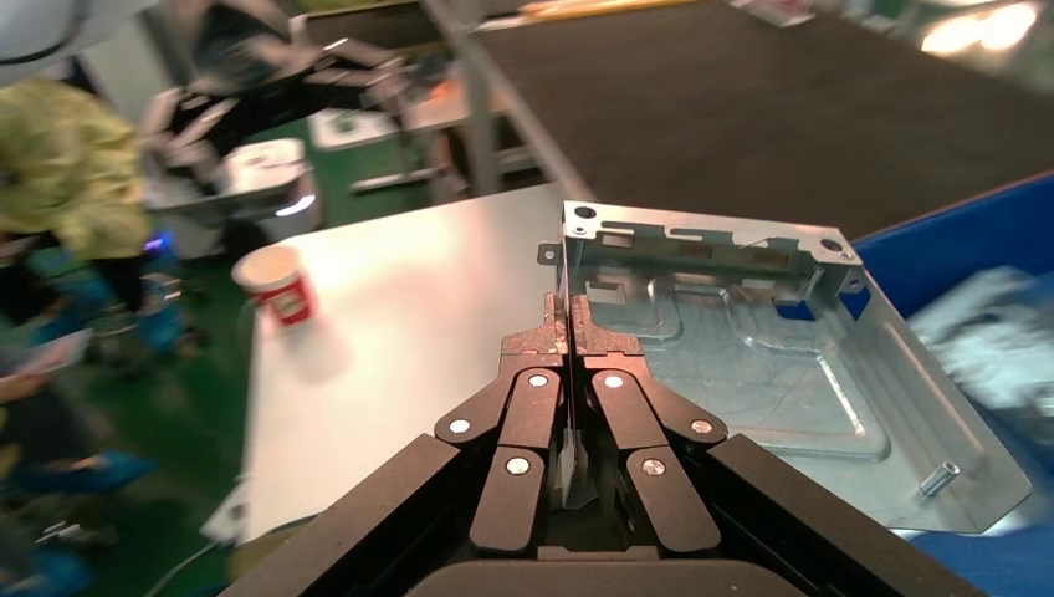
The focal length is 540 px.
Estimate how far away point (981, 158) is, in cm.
56.9
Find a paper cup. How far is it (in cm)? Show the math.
Pixel: (269, 274)
Endpoints: (260, 249), (287, 324)
Span in the image = √((287 - 260)² + (324 - 249)²) = 80 px
True span ≈ 11.0 cm
Distance from the camera = focal length × true span / span in the image = 540 × 11.0 / 80 = 74.2 cm
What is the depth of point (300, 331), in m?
0.771
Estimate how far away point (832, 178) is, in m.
0.560
